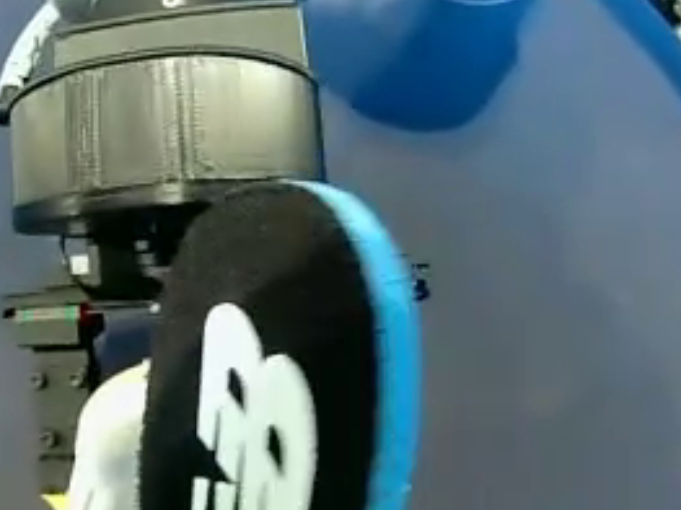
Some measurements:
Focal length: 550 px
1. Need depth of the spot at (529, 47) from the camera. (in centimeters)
35.3
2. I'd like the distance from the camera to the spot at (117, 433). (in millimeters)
105
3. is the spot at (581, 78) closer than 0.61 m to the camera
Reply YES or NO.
YES.
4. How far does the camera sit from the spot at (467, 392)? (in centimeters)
22.9
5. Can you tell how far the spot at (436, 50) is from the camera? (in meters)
0.342
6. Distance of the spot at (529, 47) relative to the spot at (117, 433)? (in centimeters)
36.0
